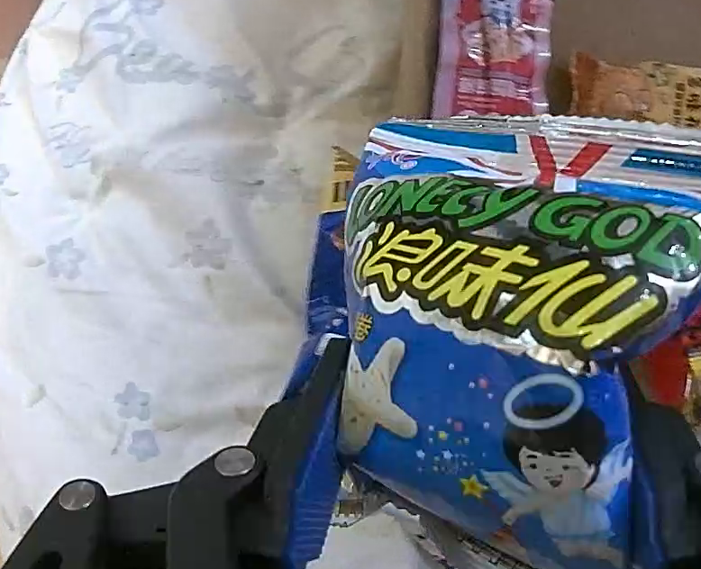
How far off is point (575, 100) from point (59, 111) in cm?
27.6

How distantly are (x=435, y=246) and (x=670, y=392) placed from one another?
12.6 cm

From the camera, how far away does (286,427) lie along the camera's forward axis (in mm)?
89

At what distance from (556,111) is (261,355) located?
182 mm

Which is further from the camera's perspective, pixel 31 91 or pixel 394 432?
pixel 31 91

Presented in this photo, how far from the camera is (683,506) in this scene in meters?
0.063

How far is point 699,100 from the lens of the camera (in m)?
0.237

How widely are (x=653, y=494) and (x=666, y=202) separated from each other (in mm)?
45

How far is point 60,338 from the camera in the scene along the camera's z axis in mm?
229

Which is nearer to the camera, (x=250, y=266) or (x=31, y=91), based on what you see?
(x=250, y=266)

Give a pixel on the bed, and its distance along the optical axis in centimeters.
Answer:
(154,180), 24.8 centimeters

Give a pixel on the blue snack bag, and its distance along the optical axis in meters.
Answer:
[496,360], 0.077 meters

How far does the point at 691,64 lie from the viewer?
0.814 ft

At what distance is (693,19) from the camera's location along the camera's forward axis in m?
0.245

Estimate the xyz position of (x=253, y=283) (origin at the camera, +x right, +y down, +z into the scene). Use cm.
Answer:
(-4.2, 0.0, 23.5)

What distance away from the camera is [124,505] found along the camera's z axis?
0.259 ft

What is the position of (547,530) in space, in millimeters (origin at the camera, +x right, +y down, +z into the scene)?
(27, 37, 73)

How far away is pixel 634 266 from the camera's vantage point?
0.236 feet

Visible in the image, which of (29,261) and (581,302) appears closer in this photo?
(581,302)
